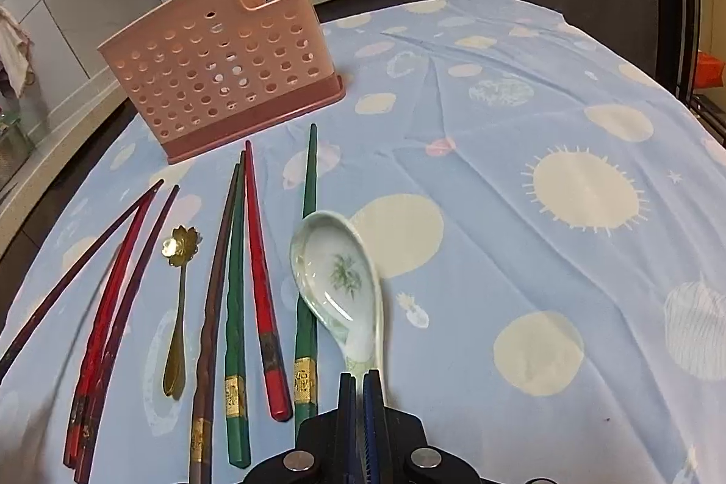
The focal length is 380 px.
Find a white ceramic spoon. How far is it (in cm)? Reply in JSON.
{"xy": [335, 274], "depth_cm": 16.1}
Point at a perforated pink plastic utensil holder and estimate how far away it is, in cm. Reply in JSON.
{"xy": [219, 65], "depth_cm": 25.6}
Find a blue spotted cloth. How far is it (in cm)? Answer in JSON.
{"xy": [606, 315], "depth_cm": 12.6}
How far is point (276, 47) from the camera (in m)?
0.255
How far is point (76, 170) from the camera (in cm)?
53.8
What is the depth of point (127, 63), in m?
0.237
